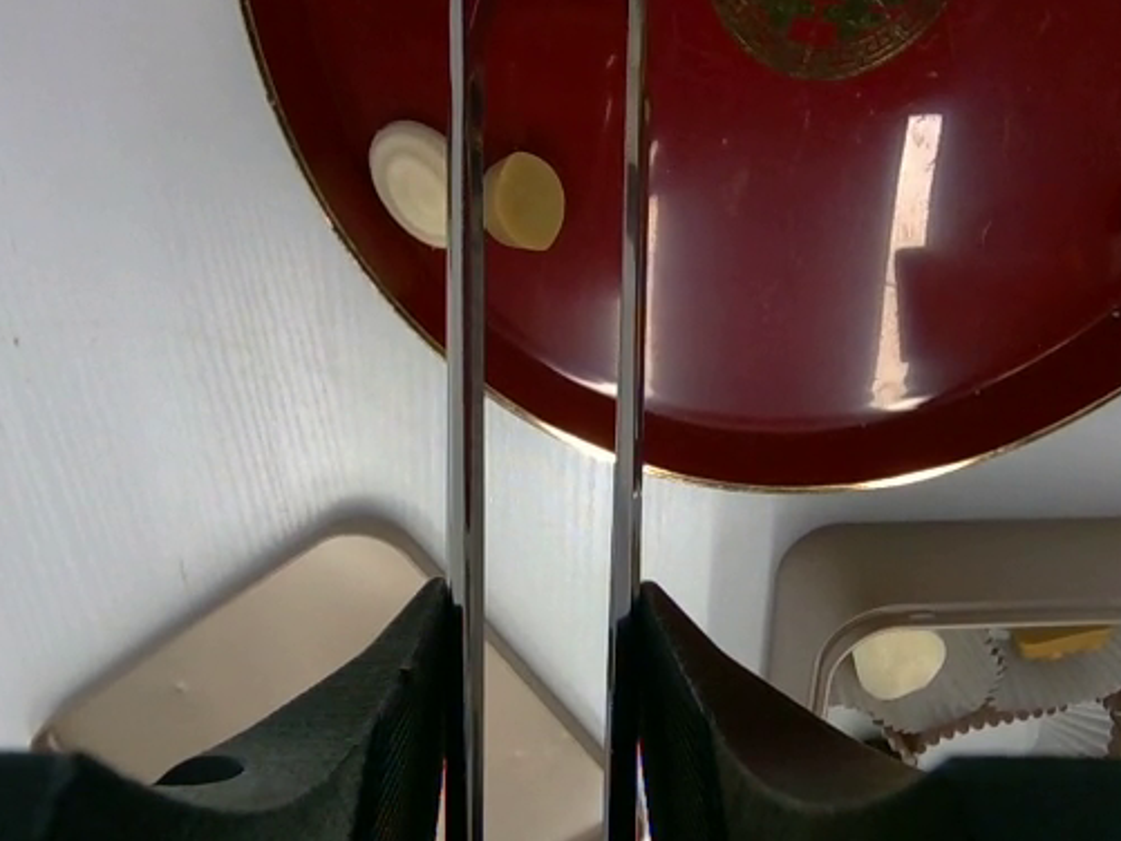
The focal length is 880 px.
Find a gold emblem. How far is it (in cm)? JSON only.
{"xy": [831, 16], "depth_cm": 23.1}
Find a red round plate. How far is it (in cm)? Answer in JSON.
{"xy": [909, 142], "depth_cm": 24.4}
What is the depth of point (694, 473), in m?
0.268
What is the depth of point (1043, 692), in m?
0.305
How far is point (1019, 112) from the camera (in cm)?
24.1
